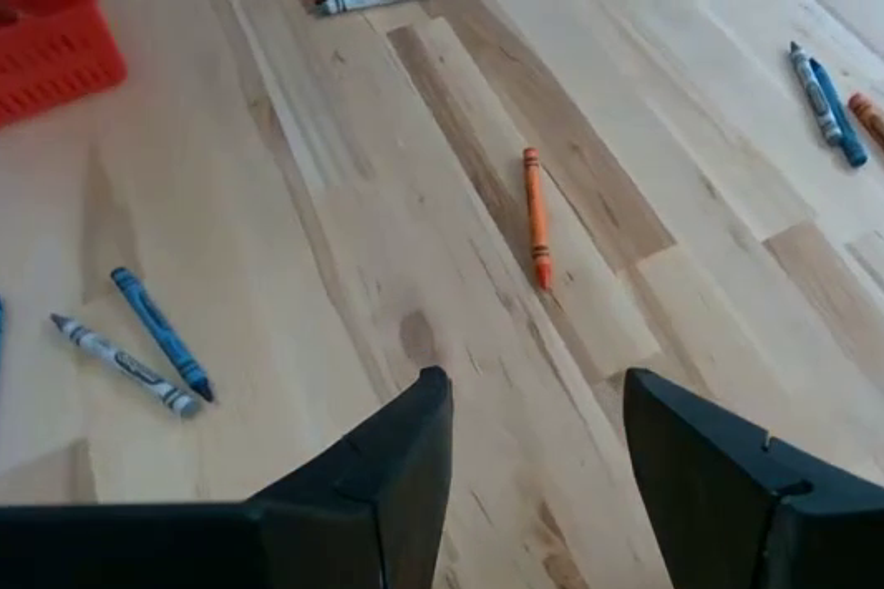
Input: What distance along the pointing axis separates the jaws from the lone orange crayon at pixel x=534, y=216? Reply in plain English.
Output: The forward offset of the lone orange crayon at pixel x=534, y=216 from the gripper's fingertips along the gripper's axis is 0.202 m.
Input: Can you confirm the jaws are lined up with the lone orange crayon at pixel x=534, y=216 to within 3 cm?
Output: yes
